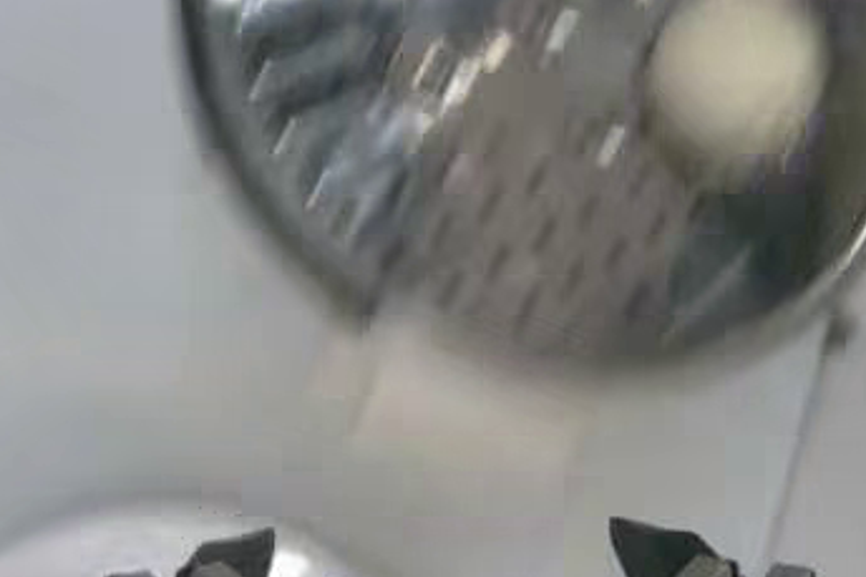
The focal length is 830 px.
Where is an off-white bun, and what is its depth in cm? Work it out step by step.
Position in the image: (741, 54)
Endpoints: (648, 76), (826, 76)
Span in the image = 826 - 648 = 178 px
Real span ~ 7.3 cm
Distance from the camera = focal length * real span / span in the image = 830 * 7.3 / 178 = 34.0 cm
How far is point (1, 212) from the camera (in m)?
0.420
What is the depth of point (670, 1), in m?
0.357
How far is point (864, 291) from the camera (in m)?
0.569
